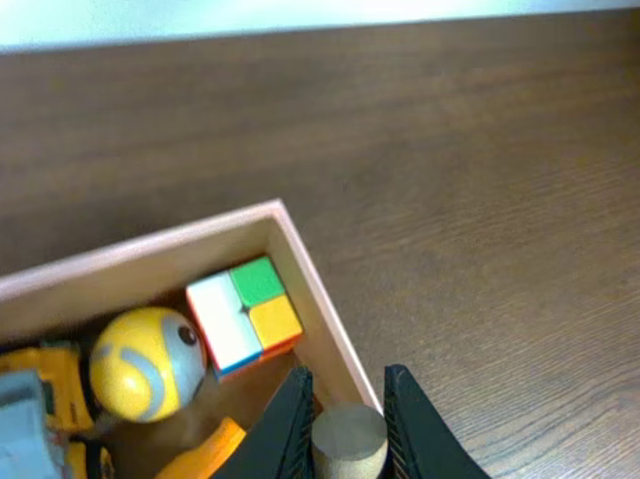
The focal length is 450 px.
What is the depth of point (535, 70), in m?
0.520
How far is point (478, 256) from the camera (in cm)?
37.9
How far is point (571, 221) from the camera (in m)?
0.425
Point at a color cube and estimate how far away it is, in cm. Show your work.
Position in the image: (243, 311)
Opposite edges: (227, 270), (262, 358)
Size in the image = sqrt((262 - 227)**2 + (358 - 270)**2) = 95 px
Real size ~ 5.3 cm
Distance from the camera = focal length * real size / size in the image = 450 * 5.3 / 95 = 25.1 cm
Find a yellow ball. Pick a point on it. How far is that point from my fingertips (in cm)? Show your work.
Where the fingertips would meet: at (349, 390), depth ~ 9.5 cm
Yellow ball: at (147, 356), depth ~ 22.2 cm
Ahead = object depth - fingertip depth = 22.2 - 9.5 = 12.7 cm
Right of the fingertips ~ -10.1 cm
Down from the fingertips ~ 2.9 cm
Distance = sqrt(ahead**2 + right**2 + down**2) = sqrt(12.7**2 + (-10.1)**2 + 2.9**2) = 16.5 cm
